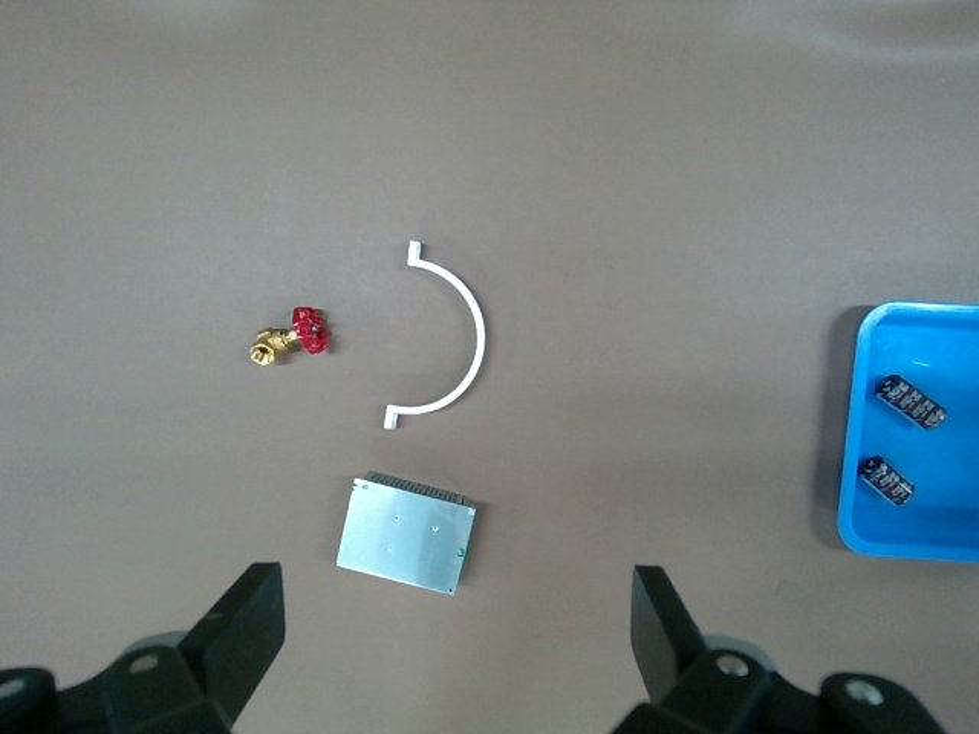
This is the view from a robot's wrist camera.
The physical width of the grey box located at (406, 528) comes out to 130 millimetres.
